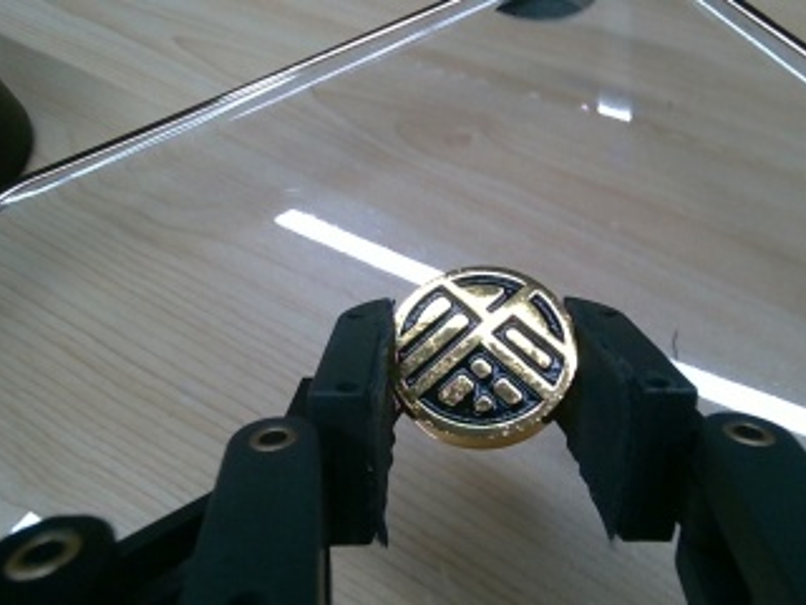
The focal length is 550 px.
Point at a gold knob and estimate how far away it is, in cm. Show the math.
Position in the image: (487, 359)
Opposite edges: (484, 268), (484, 447)
Span in pixels = 447 - 268 = 179 px
Actual span ≈ 3.1 cm
Distance = focal length · actual span / span in pixels = 550 · 3.1 / 179 = 9.5 cm
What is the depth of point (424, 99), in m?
0.204
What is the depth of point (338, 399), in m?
0.072
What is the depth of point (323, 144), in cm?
19.5
